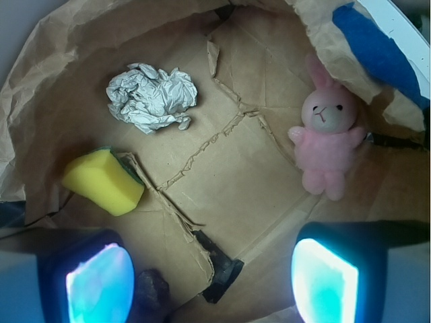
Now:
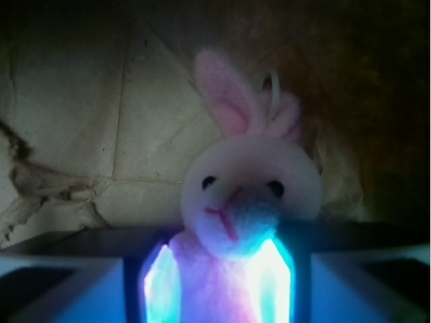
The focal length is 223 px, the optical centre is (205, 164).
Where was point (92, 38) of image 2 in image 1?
[253, 58]
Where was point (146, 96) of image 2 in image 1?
[274, 76]
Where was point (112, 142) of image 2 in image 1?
[264, 94]
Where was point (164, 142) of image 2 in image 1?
[282, 92]
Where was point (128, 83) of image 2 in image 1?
[267, 72]
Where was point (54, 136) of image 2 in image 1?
[245, 94]
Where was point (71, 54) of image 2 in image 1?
[246, 65]
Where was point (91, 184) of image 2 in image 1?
[259, 109]
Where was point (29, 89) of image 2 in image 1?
[234, 79]
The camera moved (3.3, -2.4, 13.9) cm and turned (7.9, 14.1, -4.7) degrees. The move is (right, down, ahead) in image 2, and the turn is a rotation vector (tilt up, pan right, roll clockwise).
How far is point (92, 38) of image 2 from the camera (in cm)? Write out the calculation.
Match in image 1: (253, 58)
Lens distortion: too large to triangulate
Estimated depth ≈ 6.5 cm
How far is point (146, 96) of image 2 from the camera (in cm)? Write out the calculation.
Match in image 1: (274, 76)
Lens distortion: small
With the camera's turn undone = (274, 76) rotated by (-7.9, -14.1, 4.7) degrees = (221, 116)
Parallax in x = 221 - 146 = 75 px
Pixels from centre = 221 - 205 = 16 px
Depth = (focal length * move right - pixels from centre * move ahead) / parallax = (223 * 3.3 - 16 * 13.9) / 75 = (735.9 - 222.4) / 75 = 513.5 / 75 = 6.8 cm
